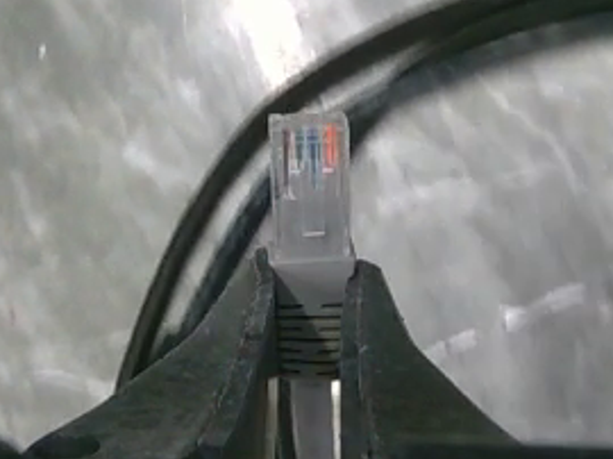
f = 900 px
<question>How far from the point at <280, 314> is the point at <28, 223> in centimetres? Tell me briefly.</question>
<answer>16.8 cm or so.</answer>
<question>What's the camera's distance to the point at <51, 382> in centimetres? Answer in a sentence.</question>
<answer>The depth is 27.9 cm.</answer>
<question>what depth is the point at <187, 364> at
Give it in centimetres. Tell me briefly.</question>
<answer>Depth: 9.8 cm.</answer>
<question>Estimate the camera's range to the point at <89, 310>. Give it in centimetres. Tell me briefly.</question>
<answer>27.1 cm.</answer>
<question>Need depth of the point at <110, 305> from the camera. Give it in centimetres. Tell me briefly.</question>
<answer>Roughly 26.9 cm.</answer>
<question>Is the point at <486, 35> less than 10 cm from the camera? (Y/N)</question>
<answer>N.</answer>
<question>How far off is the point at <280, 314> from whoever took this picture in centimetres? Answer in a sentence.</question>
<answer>The camera is 12.3 cm from the point at <280, 314>.</answer>
